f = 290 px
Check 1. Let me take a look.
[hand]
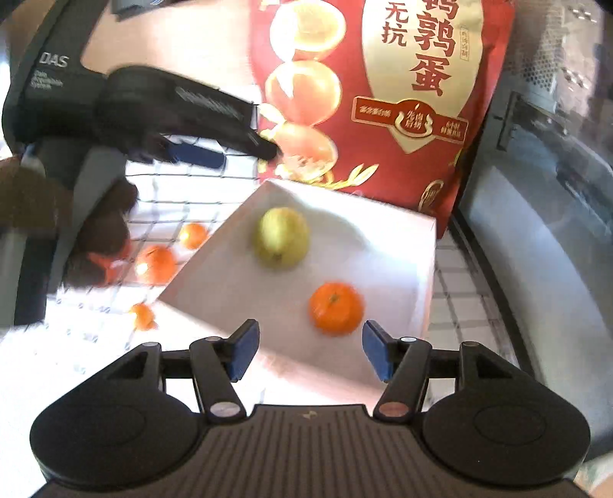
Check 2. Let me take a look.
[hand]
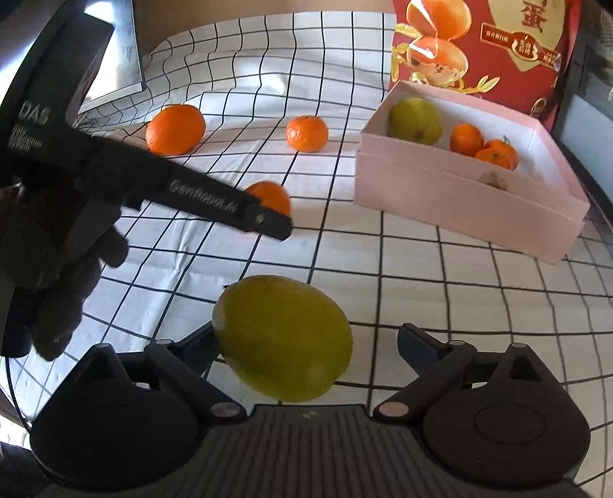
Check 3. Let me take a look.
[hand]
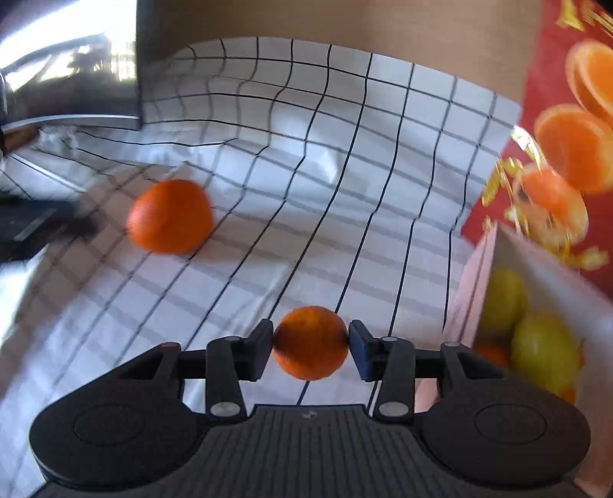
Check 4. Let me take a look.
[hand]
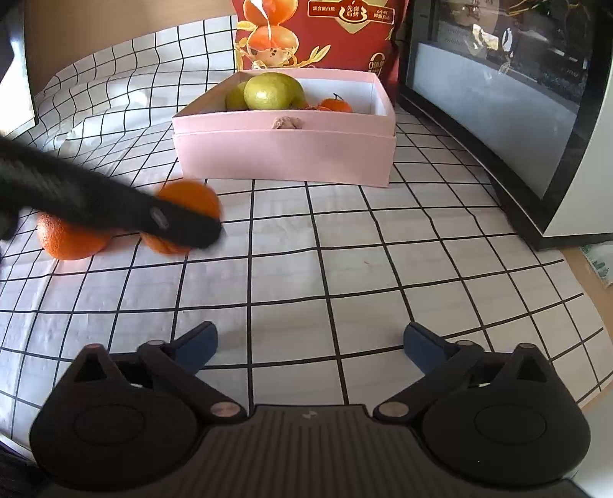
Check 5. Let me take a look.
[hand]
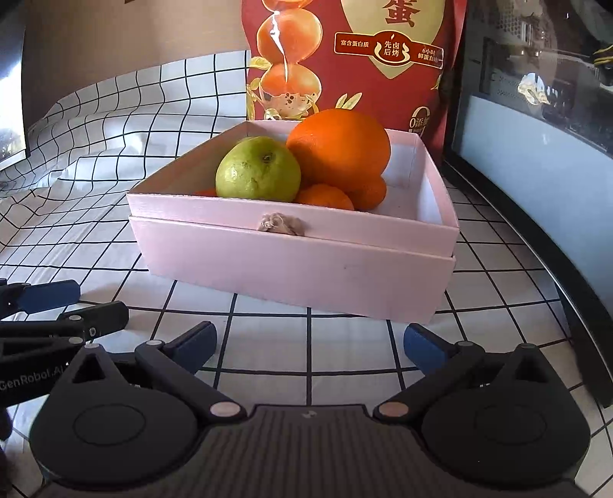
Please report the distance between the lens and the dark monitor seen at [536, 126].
167 mm
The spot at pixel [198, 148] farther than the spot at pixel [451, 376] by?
153 mm
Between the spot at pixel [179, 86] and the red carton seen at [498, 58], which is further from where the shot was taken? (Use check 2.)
the spot at pixel [179, 86]
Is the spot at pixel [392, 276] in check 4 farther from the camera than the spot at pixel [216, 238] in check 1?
no
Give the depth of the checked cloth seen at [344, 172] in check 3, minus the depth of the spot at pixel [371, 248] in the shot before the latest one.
82 mm
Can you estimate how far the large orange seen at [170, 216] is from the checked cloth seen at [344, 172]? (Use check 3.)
171 mm
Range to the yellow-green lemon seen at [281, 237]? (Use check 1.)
276 mm
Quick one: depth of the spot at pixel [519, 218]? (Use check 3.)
220 mm
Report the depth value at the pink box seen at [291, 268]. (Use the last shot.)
155 mm
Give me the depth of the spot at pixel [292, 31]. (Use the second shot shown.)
352 mm
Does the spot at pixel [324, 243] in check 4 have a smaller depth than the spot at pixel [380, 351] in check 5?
no
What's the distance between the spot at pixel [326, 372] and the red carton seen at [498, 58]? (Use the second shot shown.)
383 mm
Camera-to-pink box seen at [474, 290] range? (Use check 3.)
187 mm
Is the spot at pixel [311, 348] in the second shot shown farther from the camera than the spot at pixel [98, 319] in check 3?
no
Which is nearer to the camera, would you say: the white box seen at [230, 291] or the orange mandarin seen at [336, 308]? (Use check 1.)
the orange mandarin
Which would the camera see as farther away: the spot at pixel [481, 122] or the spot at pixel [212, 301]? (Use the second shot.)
the spot at pixel [481, 122]
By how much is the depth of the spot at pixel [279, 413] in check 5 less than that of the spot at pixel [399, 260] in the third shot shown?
214 mm
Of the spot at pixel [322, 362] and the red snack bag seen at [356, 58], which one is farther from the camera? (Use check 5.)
the red snack bag seen at [356, 58]
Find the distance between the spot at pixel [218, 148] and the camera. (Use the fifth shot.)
248 mm
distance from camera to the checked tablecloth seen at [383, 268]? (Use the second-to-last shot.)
185 mm
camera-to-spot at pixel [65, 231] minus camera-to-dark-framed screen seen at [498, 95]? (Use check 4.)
-49 mm
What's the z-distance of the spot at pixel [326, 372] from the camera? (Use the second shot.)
106 mm
